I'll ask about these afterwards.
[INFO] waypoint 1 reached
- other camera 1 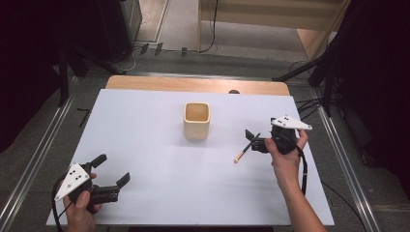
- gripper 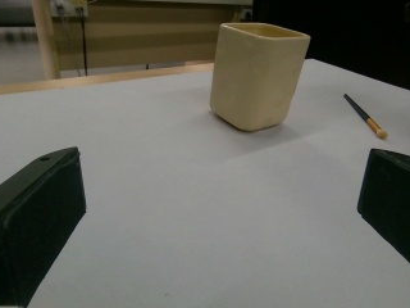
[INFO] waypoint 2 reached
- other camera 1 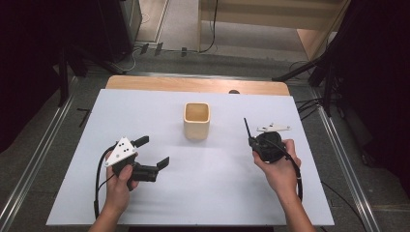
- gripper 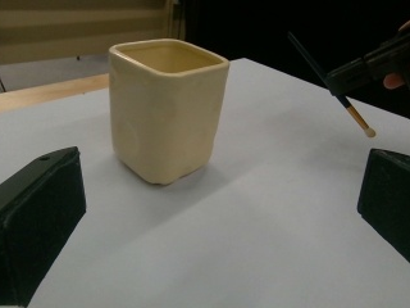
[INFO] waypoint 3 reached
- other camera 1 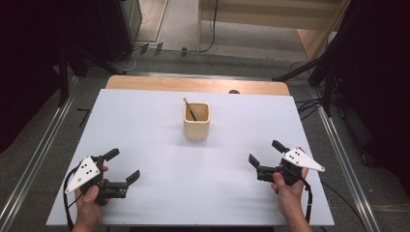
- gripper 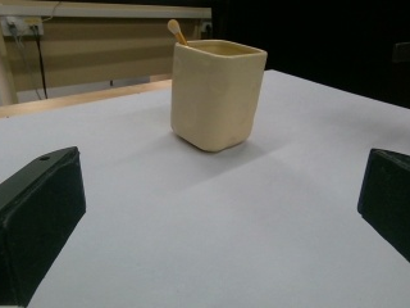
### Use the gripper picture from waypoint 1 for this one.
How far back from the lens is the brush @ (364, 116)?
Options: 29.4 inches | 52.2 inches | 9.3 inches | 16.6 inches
16.6 inches

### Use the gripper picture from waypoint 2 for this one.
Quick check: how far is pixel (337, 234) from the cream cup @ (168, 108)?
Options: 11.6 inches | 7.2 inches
7.2 inches

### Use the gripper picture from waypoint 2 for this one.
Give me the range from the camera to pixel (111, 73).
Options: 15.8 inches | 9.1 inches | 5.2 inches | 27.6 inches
9.1 inches

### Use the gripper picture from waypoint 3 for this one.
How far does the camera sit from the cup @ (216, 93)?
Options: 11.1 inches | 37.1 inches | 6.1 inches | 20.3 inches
11.1 inches

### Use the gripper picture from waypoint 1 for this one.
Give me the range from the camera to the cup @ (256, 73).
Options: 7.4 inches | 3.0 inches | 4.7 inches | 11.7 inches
11.7 inches

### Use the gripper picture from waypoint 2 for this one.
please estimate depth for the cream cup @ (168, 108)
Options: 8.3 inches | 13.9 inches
8.3 inches

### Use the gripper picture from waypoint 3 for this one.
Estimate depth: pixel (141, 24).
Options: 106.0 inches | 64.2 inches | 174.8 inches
64.2 inches

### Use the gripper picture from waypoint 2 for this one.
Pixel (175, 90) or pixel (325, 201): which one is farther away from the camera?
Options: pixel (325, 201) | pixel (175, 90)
pixel (325, 201)

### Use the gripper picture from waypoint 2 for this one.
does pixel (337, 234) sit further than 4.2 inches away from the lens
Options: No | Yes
Yes

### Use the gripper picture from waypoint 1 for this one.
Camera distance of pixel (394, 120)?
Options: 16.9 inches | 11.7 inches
16.9 inches

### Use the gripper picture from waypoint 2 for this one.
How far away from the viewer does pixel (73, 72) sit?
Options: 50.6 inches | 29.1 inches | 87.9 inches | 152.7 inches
87.9 inches

